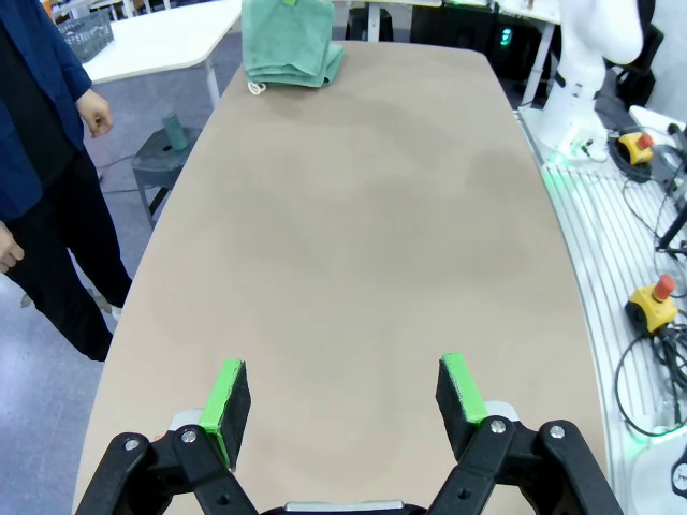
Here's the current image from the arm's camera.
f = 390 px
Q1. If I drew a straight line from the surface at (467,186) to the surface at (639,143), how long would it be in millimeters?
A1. 675 millimetres

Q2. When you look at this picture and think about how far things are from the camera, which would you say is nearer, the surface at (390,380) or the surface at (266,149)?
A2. The surface at (390,380)

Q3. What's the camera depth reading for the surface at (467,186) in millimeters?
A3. 568 millimetres

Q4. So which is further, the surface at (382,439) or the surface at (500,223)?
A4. The surface at (500,223)

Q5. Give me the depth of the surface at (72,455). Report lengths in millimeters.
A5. 1091 millimetres

